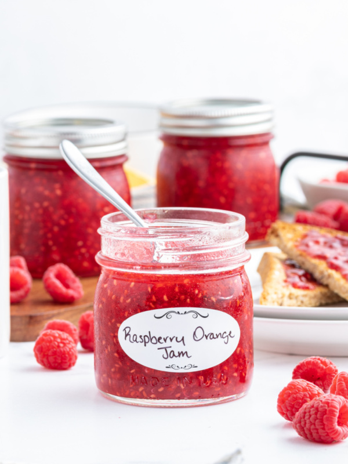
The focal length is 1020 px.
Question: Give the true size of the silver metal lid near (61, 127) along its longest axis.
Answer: 0.073m.

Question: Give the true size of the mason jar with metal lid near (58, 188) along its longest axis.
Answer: 0.104m.

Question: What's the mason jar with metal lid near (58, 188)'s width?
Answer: 0.073m.

